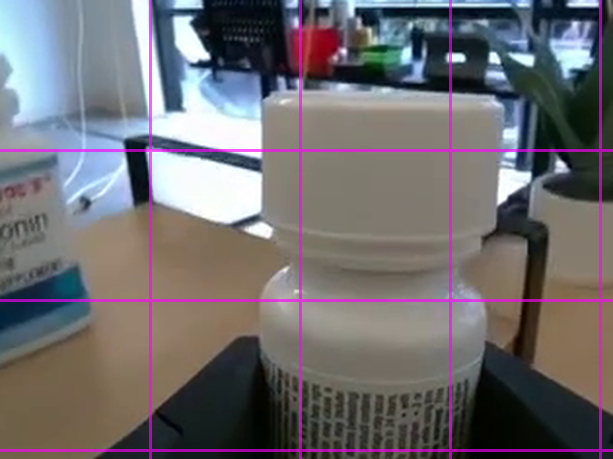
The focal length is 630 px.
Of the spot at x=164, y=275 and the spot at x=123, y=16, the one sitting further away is the spot at x=123, y=16.
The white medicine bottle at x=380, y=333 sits 9 centimetres from the camera.
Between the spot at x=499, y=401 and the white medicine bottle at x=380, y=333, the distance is 2 centimetres.
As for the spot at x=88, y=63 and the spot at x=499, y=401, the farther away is the spot at x=88, y=63.
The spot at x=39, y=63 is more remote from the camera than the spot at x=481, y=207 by 364 centimetres.
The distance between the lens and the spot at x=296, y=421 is 9 centimetres.
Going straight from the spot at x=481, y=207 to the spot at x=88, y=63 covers 418 centimetres.
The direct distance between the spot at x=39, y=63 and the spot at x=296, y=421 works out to 407 centimetres.
